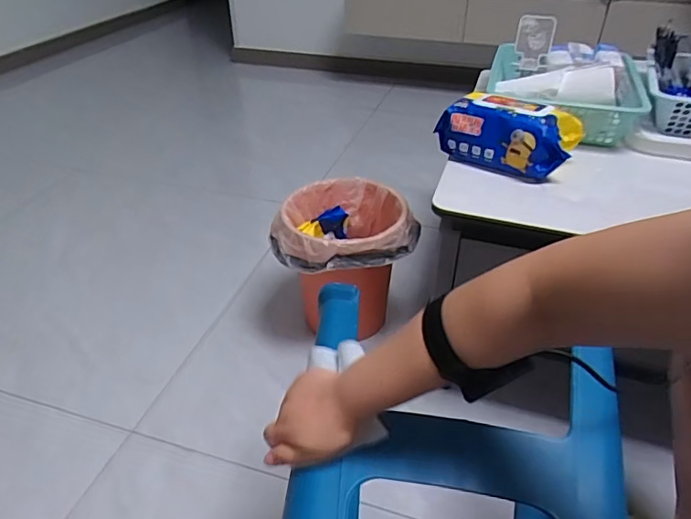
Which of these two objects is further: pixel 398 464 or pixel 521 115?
pixel 521 115

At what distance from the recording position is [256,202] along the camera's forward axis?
149.9 centimetres

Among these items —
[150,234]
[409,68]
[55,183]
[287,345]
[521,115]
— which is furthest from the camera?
[409,68]

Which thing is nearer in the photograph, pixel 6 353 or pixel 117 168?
pixel 6 353

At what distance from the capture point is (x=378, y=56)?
241.5 cm

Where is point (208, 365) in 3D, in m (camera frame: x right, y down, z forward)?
(-0.267, 0.206, 1.025)

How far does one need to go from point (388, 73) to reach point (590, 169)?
5.735ft

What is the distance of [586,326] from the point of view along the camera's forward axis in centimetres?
37.3

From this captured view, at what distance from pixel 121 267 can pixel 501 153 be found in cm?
102.4

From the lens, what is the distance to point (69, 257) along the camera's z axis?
139.3 centimetres

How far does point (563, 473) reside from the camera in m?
0.499

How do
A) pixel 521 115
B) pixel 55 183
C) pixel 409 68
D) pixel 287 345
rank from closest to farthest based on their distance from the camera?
pixel 521 115 < pixel 287 345 < pixel 55 183 < pixel 409 68

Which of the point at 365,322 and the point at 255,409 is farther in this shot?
the point at 365,322

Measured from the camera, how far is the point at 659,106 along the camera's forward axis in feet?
2.853

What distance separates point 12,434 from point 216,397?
34.9 centimetres

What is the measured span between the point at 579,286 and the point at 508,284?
0.156ft

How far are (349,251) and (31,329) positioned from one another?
0.769 m

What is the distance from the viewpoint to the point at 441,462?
0.503 meters

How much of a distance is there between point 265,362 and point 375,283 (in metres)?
0.262

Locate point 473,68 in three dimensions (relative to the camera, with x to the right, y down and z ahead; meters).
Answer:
(0.573, -0.855, 2.342)

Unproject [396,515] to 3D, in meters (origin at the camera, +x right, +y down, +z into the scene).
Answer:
(0.076, 0.386, 0.789)

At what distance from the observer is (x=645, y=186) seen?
2.887 ft

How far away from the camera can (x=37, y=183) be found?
1.749 m
